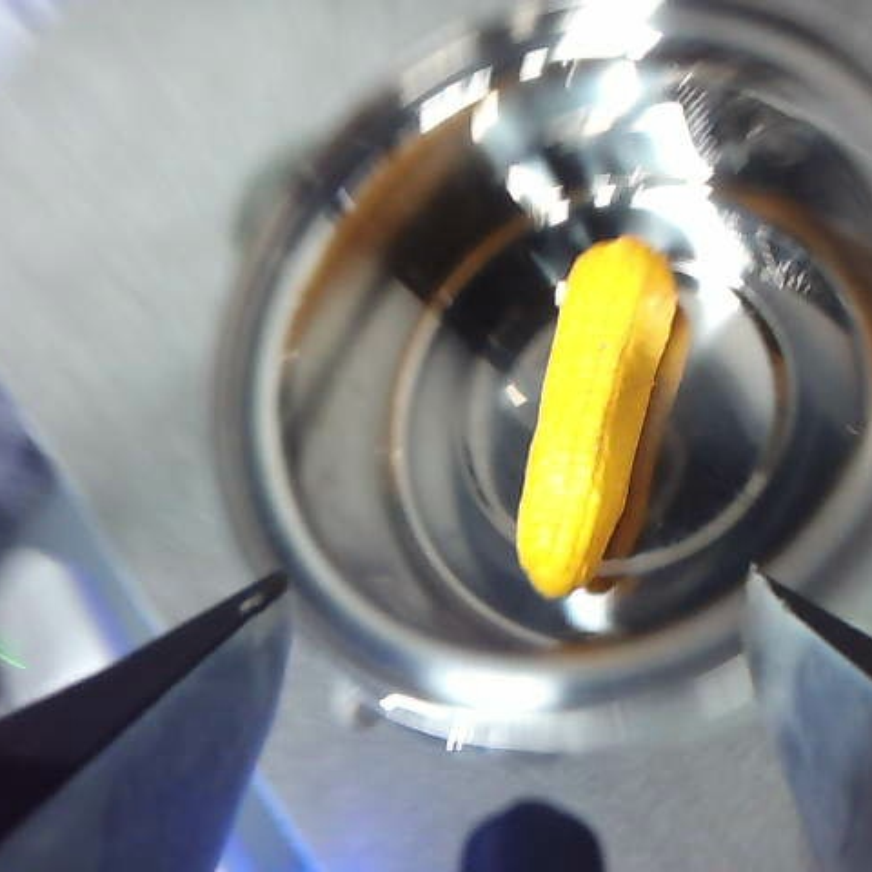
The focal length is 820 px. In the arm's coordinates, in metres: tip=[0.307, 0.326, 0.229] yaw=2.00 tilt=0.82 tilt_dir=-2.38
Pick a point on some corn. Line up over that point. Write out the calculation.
Corn: pixel (611, 335)
Spot straight below the gripper: (621, 654)
Offset right in the image ≈ -0.006 m
Offset up in the image ≈ 0.112 m
Image right, in the arm's axes = (cos(yaw), sin(yaw)) = (cos(2.00), sin(2.00)) = (-0.416, 0.909)
Image up, in the arm's axes = (-sin(yaw), cos(yaw)) = (-0.909, -0.416)
Move = offset right × image right + offset up × image up = -0.006 × (-0.416, 0.909) + 0.112 × (-0.909, -0.416) = (-0.099, -0.052) m
New position = tip + move = (0.307, 0.326) + (-0.099, -0.052) = (0.208, 0.274) m
Length of the move = √((-0.099)² + (-0.052)²) = 0.112 m
Lined up to begin with (within 0.02 m)? 0.112 ≥ 0.02, so no
